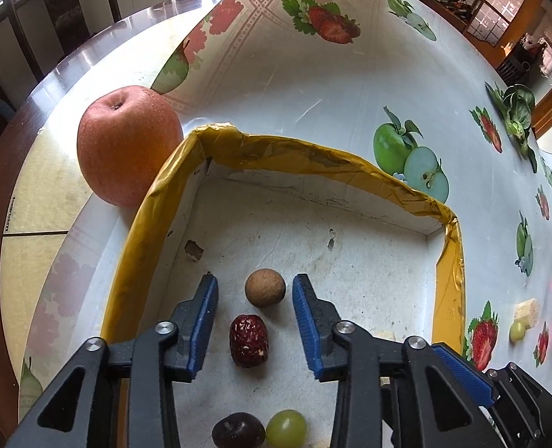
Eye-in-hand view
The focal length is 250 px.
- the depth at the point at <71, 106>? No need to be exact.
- 8 inches from the camera.
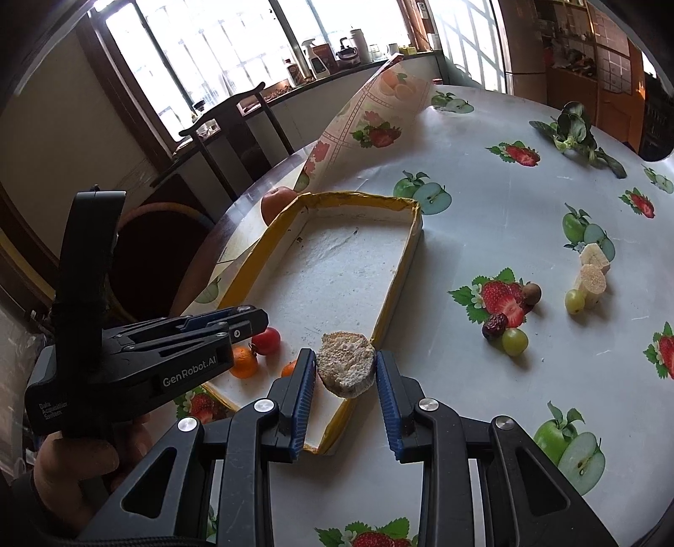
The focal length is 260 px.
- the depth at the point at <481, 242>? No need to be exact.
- 11 inches from the camera.
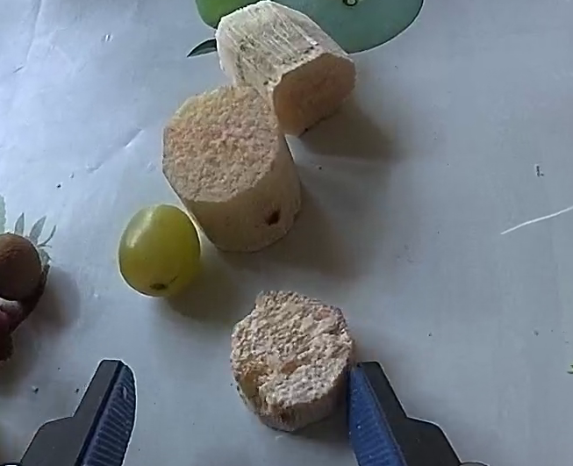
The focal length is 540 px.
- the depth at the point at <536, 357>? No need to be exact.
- 5 inches from the camera.
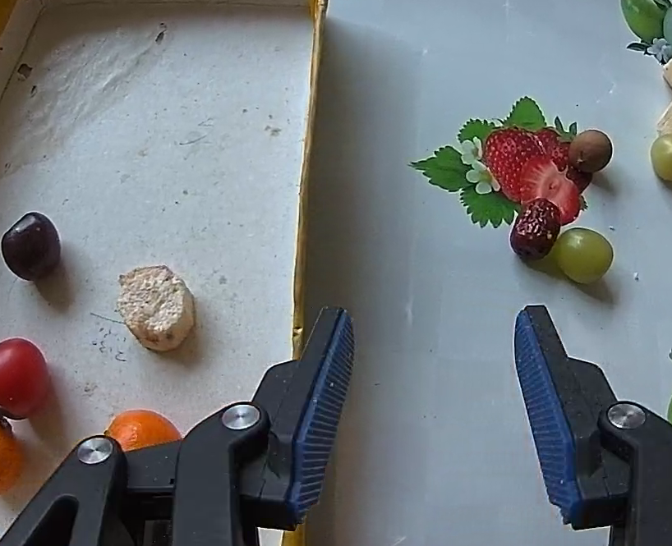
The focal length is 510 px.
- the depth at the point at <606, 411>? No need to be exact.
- 3 inches from the camera.
